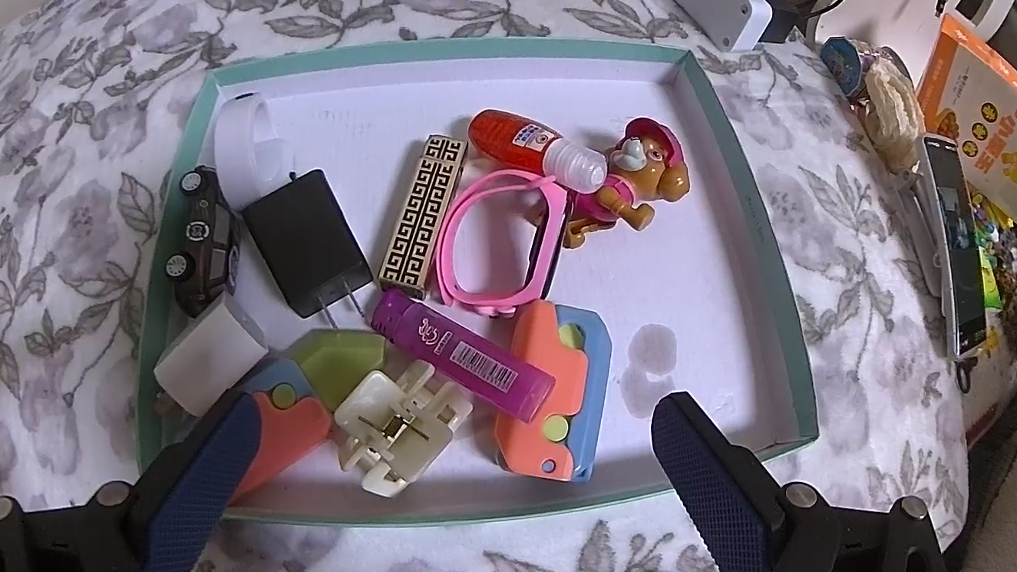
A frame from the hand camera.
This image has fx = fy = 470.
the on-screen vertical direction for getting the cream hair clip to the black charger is up
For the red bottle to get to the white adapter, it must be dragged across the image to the left.
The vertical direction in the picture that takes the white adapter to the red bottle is up.
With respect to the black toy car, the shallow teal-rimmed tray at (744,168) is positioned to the right in the frame.
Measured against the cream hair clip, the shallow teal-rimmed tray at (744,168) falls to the right in the image.
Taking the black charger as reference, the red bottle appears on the right side in the photo.
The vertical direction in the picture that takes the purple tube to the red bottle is up.
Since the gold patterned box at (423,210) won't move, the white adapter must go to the right in the image to meet it.
